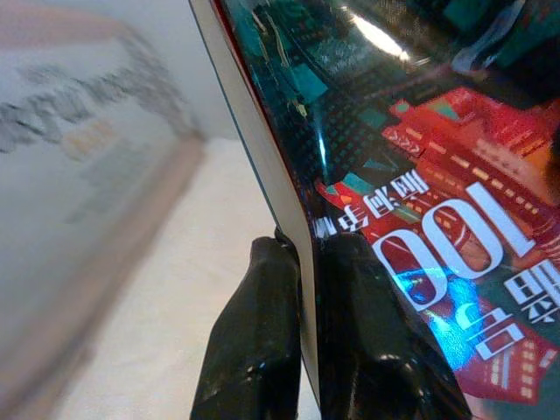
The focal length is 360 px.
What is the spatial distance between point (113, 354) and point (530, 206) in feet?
1.516

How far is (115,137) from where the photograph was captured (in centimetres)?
59.9

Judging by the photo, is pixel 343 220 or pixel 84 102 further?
pixel 84 102

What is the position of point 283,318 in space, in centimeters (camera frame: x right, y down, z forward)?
(0.1, 2.0, 6.5)

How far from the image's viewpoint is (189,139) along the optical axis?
0.833 metres

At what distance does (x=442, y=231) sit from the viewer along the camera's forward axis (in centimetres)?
12.4

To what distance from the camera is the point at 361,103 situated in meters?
0.140

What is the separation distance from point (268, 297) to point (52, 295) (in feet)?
1.417

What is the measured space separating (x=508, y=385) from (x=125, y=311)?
1.570 ft

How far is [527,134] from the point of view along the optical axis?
137mm

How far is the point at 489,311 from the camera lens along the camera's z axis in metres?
0.116

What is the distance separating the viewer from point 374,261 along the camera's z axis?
0.247ft

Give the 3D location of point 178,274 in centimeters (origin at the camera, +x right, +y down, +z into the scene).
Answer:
(-16.3, 10.1, 56.5)

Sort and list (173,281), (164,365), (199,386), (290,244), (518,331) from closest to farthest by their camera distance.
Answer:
(199,386)
(290,244)
(518,331)
(164,365)
(173,281)

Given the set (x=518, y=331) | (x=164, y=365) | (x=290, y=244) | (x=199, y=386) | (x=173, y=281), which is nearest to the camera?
(x=199, y=386)

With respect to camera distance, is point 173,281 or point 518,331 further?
point 173,281

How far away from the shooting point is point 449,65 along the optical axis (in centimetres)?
14.6

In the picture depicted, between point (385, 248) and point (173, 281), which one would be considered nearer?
point (385, 248)

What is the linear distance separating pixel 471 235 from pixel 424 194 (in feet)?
0.069

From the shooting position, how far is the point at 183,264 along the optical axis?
0.584 m

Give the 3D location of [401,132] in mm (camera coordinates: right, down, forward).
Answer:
(46, -30, 137)

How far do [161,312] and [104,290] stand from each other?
81mm

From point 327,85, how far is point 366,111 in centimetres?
1.8
